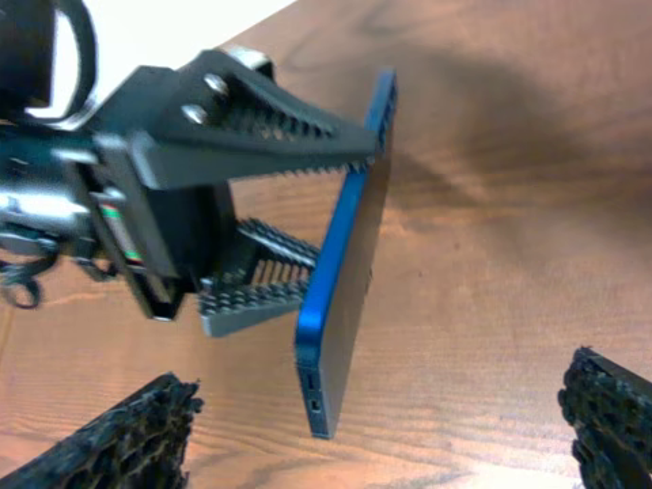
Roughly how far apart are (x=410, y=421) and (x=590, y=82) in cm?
29.1

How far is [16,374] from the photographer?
740mm

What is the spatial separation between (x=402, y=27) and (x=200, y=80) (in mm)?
349

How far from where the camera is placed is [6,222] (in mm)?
185

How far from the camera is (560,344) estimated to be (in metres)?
0.28

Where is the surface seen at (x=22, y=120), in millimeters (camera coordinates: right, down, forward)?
(-136, -56, 207)

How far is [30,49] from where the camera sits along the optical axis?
19.2cm

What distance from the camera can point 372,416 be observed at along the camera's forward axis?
35.1 centimetres

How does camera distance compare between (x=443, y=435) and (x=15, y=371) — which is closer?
(x=443, y=435)

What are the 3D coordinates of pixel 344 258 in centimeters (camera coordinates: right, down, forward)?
(0.6, 0.5, 14.6)

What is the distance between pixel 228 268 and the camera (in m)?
0.23

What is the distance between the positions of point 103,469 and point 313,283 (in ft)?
0.25

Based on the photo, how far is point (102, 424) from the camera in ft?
0.24

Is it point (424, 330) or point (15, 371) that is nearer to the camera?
point (424, 330)

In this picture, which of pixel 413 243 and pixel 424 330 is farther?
pixel 413 243

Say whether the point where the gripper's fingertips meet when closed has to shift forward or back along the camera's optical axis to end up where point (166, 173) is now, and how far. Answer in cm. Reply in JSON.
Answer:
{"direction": "forward", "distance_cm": 4.8}

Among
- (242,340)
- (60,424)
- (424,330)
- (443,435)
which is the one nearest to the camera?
(443,435)

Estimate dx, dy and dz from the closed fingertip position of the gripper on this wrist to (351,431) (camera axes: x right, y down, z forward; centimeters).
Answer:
(1.4, 11.8, 26.5)

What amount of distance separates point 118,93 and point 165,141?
0.04 meters

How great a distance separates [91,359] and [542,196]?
59.9 centimetres

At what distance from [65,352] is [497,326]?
2.044 feet

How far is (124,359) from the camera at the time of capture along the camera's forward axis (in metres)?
0.58

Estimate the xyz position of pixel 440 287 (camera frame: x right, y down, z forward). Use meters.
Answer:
(0.092, 0.034, 0.345)

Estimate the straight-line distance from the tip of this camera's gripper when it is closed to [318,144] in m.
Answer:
0.10

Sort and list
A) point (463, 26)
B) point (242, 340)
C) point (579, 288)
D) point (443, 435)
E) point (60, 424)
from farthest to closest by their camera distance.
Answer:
1. point (60, 424)
2. point (242, 340)
3. point (463, 26)
4. point (443, 435)
5. point (579, 288)

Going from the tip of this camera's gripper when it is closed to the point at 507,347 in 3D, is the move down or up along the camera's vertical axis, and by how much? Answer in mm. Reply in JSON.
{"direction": "down", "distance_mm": 38}

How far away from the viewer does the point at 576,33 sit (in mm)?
331
